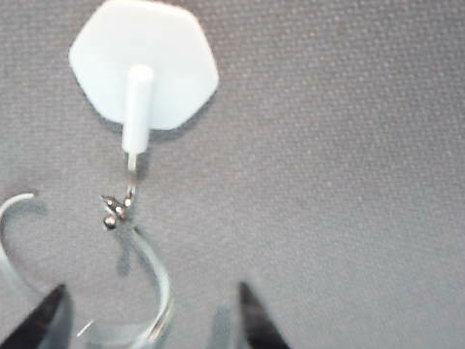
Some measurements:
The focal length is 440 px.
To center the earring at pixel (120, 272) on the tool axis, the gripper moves 1.6 cm left and 3.1 cm down.
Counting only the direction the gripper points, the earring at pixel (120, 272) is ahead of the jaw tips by 2.8 cm.
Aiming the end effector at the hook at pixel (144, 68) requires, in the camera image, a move up.
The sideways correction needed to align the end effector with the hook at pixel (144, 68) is 0.3 cm left.
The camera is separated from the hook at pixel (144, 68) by 9.4 cm.
